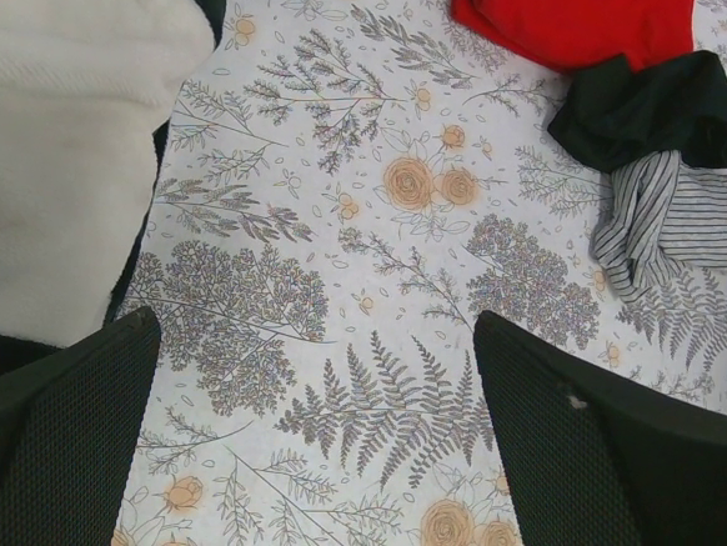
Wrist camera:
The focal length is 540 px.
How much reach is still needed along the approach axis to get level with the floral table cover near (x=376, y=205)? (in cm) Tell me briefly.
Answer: Estimated 18 cm.
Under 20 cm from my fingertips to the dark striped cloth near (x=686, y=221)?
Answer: no
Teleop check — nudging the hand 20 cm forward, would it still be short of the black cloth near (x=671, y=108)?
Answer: yes
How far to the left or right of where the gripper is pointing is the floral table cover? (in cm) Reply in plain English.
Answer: 4 cm to the right to line up with the floral table cover.
